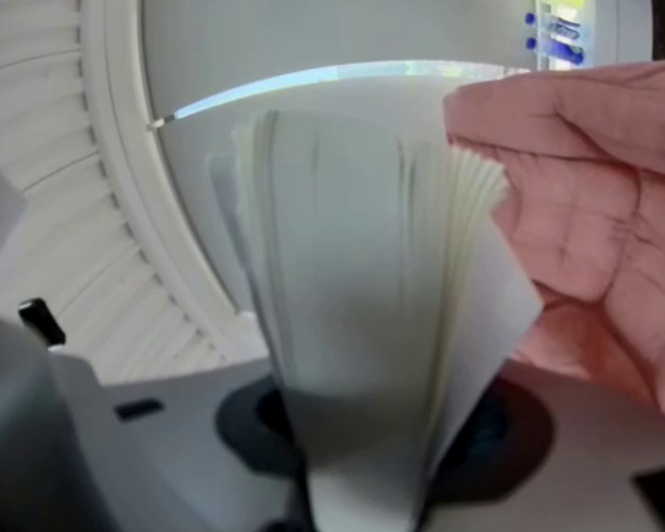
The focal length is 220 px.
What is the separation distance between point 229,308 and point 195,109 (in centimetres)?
164.5

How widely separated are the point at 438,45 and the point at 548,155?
539mm

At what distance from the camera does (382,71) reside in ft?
1.888

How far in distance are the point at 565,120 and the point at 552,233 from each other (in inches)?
10.49

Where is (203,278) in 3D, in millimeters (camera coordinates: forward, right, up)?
(1762, -1073, -117)

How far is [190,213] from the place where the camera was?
1468 millimetres

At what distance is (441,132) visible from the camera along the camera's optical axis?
2.081 feet

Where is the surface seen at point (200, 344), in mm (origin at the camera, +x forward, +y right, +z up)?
(2100, -1347, -799)

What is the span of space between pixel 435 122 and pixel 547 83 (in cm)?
49.8

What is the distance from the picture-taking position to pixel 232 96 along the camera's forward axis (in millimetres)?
825

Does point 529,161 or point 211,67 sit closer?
point 529,161

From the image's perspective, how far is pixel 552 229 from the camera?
0.340m

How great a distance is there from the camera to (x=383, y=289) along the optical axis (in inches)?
2.60

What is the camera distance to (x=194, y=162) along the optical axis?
1.160 m

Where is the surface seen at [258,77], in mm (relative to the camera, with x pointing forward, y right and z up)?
(735, -359, 775)

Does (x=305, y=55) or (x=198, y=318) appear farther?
(x=198, y=318)

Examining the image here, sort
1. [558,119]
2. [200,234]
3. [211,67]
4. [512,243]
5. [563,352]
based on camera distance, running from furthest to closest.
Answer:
[200,234]
[211,67]
[512,243]
[563,352]
[558,119]

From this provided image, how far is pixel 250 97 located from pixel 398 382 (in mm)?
1139

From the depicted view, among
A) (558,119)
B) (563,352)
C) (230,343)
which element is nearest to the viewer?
(558,119)

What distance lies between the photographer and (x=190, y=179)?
1261 mm

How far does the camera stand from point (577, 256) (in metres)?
0.300

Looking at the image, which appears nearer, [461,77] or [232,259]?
[461,77]

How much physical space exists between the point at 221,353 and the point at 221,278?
3.441 ft
